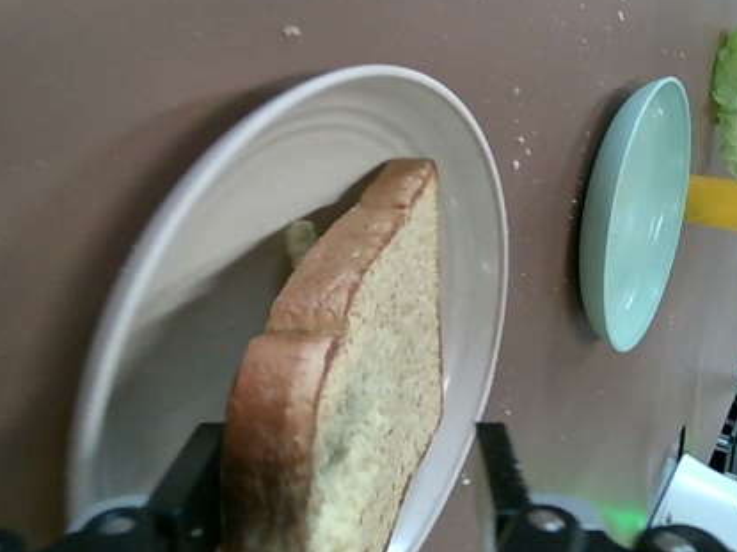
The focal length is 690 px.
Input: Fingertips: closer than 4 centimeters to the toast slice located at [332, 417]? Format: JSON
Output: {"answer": true}
